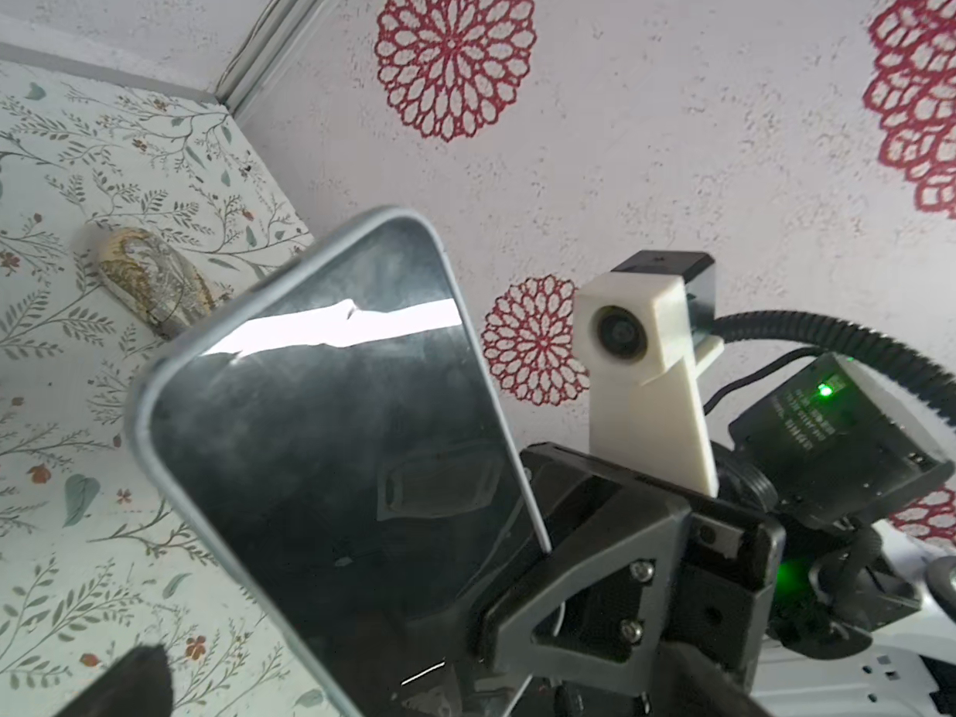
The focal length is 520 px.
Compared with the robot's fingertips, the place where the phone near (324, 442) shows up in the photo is higher.
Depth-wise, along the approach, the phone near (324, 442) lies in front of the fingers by 2.3 cm.
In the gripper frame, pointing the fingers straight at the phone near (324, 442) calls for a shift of 1.9 cm left and 3.2 cm up.
